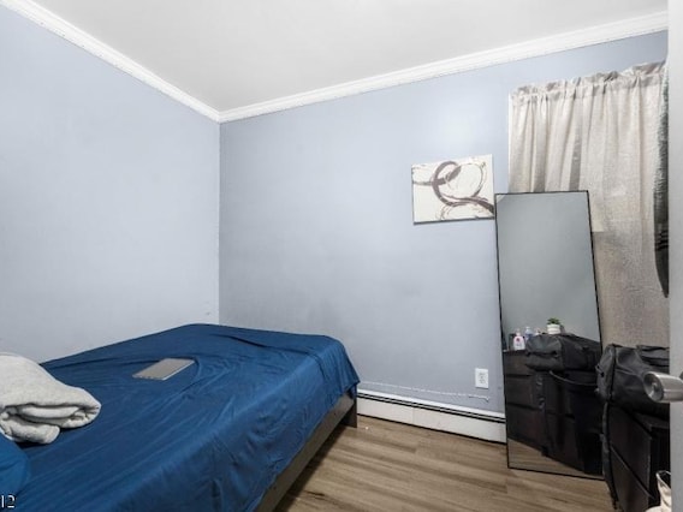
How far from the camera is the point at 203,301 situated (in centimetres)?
292

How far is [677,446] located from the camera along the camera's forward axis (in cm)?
59

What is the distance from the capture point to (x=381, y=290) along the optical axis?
247 cm

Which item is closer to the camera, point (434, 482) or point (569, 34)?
point (434, 482)

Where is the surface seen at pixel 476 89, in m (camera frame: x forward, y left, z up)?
(2.26, -0.92, 1.14)

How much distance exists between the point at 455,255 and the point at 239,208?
6.24 ft

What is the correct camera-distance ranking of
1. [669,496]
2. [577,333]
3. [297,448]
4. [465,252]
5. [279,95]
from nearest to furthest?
[669,496], [297,448], [577,333], [465,252], [279,95]

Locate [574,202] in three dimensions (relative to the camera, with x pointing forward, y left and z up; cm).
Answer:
(196, -137, 32)

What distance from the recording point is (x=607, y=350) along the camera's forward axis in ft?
5.17

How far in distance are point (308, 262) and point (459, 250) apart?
3.85ft

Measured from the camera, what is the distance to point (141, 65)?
7.63ft

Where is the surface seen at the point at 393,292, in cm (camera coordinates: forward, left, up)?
(244, -39, -27)

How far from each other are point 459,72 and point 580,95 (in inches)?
29.4

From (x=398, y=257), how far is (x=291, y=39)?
1616 mm

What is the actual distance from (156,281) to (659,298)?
127 inches

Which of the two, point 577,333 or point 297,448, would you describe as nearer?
point 297,448

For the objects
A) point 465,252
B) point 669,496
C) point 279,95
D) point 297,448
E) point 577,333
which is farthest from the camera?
point 279,95

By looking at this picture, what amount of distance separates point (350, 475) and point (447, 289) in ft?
4.24

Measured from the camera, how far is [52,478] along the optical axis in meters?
0.85

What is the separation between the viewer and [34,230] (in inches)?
70.1

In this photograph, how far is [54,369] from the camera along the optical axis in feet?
5.38

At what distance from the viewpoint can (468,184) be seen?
2246 millimetres

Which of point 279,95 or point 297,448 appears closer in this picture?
point 297,448
